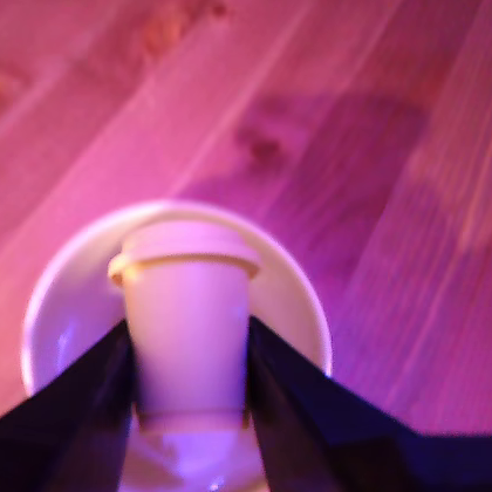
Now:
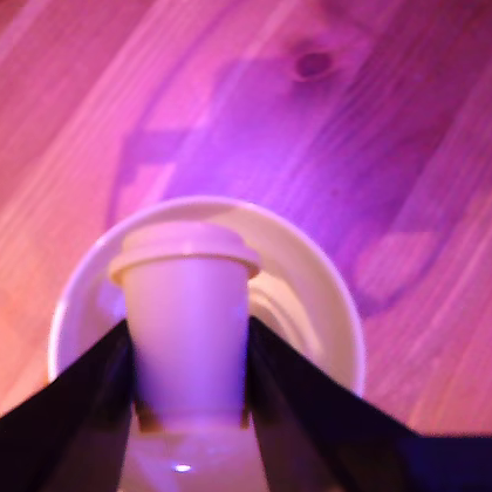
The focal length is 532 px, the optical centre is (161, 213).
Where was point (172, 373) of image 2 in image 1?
moved
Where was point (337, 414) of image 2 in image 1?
on the gripper
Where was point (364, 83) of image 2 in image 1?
[309, 163]
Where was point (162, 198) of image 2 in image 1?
hidden
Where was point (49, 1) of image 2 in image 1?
[34, 103]
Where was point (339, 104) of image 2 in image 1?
[289, 180]
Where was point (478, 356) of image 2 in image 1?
[456, 403]
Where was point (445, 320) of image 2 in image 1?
[417, 368]
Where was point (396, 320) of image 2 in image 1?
[370, 369]
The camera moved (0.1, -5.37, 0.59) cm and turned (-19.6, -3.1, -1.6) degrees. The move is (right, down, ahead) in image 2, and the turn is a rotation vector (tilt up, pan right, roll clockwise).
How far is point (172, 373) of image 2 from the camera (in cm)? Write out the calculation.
Match in image 1: it moved, so can't triangulate
Estimated depth ≈ 11.0 cm
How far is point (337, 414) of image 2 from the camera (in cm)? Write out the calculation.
Match in image 1: it moves with the camera, so can't triangulate
Estimated depth ≈ 8.5 cm
